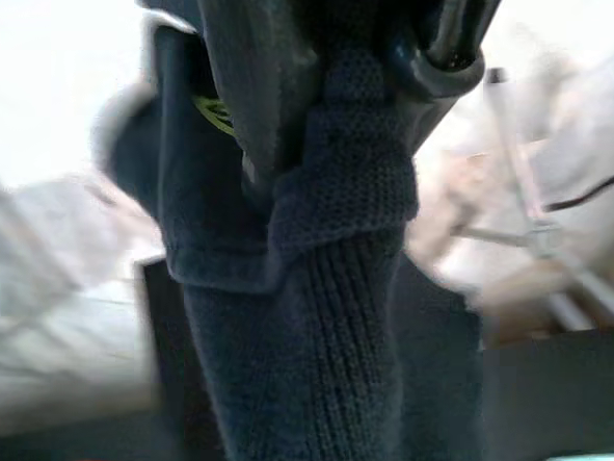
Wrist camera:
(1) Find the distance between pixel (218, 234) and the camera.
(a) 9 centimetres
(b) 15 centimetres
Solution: a
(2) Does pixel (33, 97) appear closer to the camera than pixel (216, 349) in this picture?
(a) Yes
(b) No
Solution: b
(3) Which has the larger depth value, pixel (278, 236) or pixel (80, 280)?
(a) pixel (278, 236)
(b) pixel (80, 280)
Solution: b
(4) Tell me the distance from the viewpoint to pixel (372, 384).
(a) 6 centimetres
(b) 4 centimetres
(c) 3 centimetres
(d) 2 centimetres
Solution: a
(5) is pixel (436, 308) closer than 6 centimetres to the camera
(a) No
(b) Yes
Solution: a
